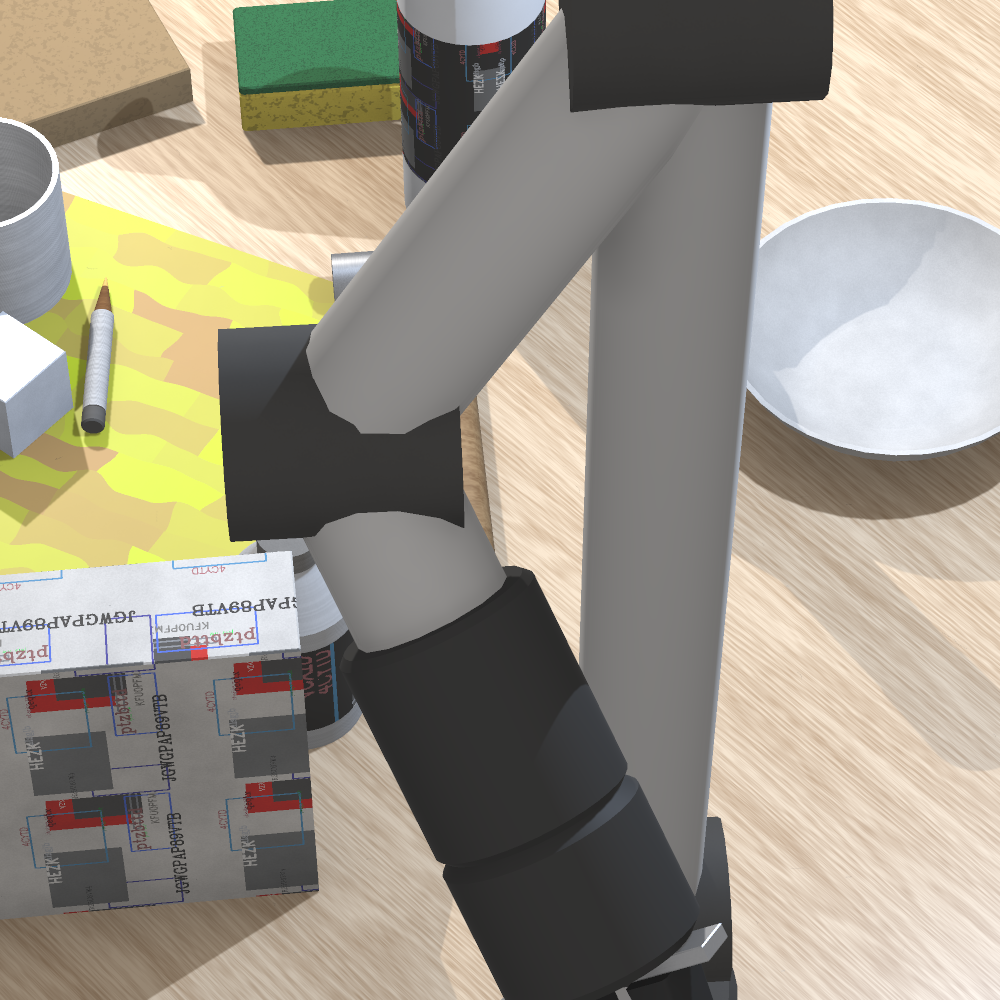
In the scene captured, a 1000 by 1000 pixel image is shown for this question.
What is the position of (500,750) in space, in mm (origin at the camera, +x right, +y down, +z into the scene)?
(0, 83, 1397)

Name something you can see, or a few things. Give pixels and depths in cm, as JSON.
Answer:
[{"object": "sponge", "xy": [317, 63], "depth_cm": 226.9}, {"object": "marker", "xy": [98, 364], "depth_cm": 216.5}]

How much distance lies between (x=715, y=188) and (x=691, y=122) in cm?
4.1

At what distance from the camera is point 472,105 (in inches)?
84.53

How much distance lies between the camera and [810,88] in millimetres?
1280

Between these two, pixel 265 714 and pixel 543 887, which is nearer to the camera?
pixel 543 887

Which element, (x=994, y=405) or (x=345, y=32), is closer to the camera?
(x=994, y=405)

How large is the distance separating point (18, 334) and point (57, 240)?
2.73 inches

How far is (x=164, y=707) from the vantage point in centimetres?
185.0

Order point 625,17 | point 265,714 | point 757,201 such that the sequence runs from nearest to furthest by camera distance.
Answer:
1. point 625,17
2. point 757,201
3. point 265,714

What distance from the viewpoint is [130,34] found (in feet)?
7.54

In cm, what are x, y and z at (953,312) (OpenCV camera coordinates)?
(23.5, -9.7, 218.8)

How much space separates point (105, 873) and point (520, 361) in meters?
0.39

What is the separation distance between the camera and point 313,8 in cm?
229.6

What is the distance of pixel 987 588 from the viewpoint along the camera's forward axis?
6.833ft

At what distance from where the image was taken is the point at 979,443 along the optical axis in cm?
209.5

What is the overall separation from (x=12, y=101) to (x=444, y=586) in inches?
36.81

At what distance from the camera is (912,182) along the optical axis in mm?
2257
